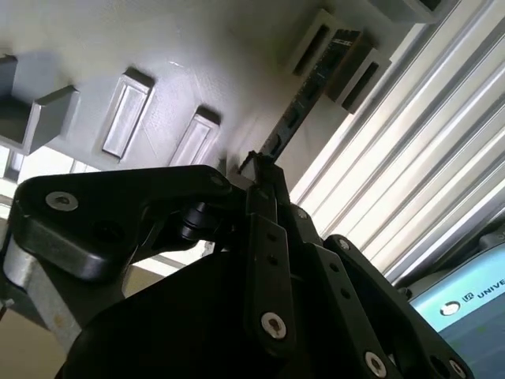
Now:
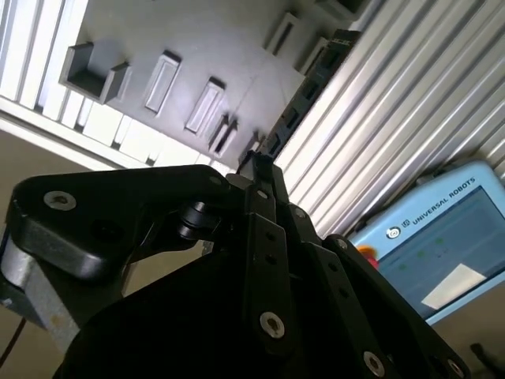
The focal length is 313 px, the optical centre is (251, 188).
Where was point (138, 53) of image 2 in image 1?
[88, 72]
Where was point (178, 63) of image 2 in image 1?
[149, 87]
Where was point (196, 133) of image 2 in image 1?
hidden
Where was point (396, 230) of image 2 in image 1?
[454, 306]
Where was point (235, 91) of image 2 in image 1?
[236, 125]
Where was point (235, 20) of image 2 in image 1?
[236, 22]
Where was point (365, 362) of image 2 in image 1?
on the gripper
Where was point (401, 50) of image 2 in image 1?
[479, 65]
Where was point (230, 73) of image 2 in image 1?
[229, 100]
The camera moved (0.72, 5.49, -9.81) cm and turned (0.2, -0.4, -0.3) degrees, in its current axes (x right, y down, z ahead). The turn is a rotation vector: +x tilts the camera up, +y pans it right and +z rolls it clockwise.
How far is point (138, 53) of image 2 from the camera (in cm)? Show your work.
In image 1: (88, 72)
Lens distortion: small
With the camera's turn undone = (88, 72) rotated by (-0.2, 0.4, 0.3) degrees = (92, 73)
Shift in x = 92 - 138 = -46 px
Pixels from centre = 92 - 251 = -159 px
Depth = (focal length * move right - pixels from centre * move ahead) / shift = (313 * 0.72 - (-159) * (-9.81)) / (-46) = (225.36 - 1559.79) / (-46) = -1334.43 / (-46) = 29.0 cm
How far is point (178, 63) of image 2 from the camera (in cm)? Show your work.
In image 1: (149, 87)
Lens distortion: small
With the camera's turn undone = (149, 87) rotated by (-0.2, 0.4, 0.3) degrees = (152, 88)
Shift in x = 152 - 178 = -26 px
Pixels from centre = 152 - 251 = -99 px
Depth = (focal length * move right - pixels from centre * move ahead) / shift = (313 * 0.72 - (-99) * (-9.81)) / (-26) = (225.36 - 971.19) / (-26) = -745.83 / (-26) = 28.7 cm
